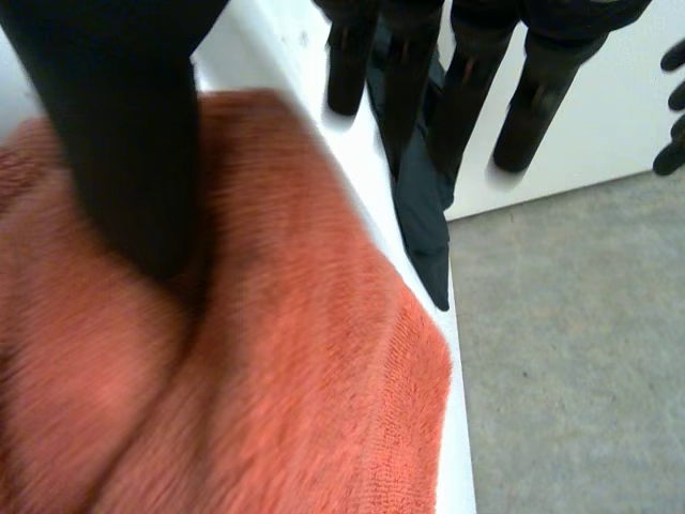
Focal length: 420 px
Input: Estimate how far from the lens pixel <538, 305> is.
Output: 73.4 cm.
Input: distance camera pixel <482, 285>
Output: 80.8 cm.
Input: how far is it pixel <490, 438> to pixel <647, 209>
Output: 49.4 cm.
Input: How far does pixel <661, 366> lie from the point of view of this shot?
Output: 59.8 cm.
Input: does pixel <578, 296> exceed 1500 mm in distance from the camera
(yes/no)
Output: No.
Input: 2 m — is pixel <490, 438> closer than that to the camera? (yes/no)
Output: Yes.
